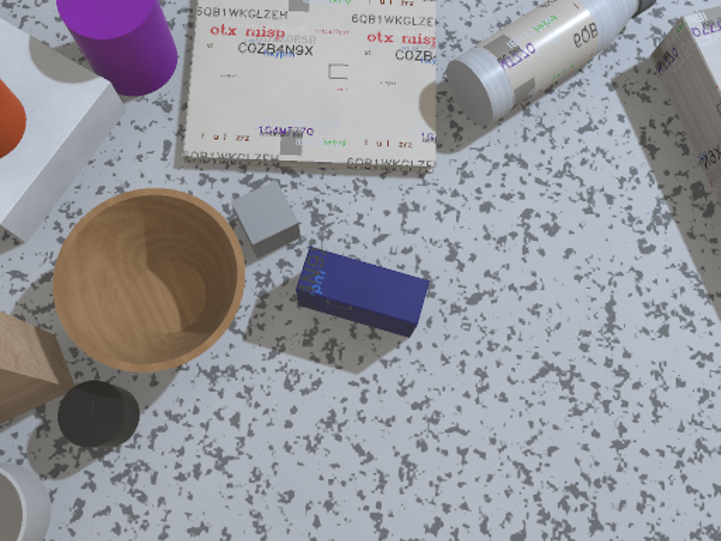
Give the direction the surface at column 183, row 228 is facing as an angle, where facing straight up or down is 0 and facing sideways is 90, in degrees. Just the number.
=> 62
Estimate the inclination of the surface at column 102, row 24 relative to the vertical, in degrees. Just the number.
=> 90
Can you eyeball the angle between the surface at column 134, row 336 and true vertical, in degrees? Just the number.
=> 31
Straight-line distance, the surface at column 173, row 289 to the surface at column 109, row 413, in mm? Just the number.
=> 76
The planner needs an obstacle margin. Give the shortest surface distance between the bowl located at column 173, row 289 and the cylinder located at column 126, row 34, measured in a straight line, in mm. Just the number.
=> 79
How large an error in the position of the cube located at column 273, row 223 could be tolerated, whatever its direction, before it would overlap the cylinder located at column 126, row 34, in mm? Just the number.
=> 95
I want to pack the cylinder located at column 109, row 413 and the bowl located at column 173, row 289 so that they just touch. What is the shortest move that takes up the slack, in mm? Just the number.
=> 14
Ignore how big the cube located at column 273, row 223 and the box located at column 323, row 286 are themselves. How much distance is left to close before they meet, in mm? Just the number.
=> 18
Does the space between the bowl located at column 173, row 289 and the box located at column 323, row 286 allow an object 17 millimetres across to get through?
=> Yes
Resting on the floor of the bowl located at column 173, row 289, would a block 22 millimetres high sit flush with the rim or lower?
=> Yes
